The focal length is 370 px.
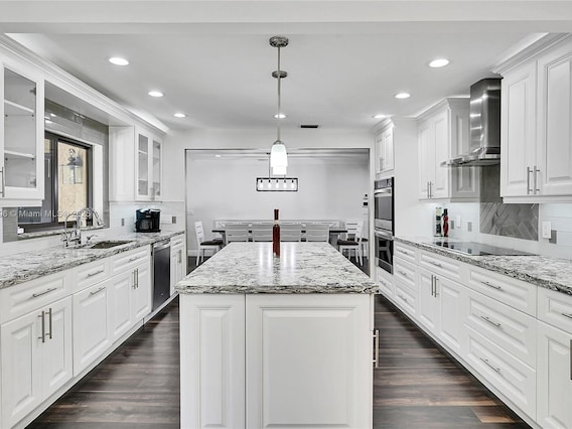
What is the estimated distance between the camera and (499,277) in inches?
90.5

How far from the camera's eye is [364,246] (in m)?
8.92

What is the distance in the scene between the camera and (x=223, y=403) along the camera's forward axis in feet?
5.83

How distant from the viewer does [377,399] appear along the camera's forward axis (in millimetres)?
2404

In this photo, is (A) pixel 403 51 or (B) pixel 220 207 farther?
(B) pixel 220 207

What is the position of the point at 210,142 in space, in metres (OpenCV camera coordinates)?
(-1.10, -1.05, 5.39)

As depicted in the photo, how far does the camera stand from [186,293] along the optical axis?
5.77ft

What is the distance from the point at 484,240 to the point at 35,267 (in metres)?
3.71

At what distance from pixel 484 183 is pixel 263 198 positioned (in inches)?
259

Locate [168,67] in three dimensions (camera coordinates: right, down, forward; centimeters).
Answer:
(-94, -117, 294)

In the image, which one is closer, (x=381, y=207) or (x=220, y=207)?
(x=381, y=207)

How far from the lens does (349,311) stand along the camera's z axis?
70.7 inches

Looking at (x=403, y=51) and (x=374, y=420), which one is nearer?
(x=374, y=420)

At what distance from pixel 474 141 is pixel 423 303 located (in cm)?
156

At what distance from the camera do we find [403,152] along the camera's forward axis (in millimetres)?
4637

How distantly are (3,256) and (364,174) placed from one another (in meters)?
8.31

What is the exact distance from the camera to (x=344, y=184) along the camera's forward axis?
977cm

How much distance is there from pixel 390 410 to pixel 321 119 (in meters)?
3.40

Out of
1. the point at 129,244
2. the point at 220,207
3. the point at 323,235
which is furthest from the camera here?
the point at 220,207

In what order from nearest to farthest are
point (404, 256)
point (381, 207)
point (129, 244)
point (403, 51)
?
point (403, 51) < point (129, 244) < point (404, 256) < point (381, 207)

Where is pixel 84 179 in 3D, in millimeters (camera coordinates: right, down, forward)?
(-2159, -371, 3935)

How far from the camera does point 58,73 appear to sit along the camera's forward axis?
2713 mm

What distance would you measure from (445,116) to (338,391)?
3.08m
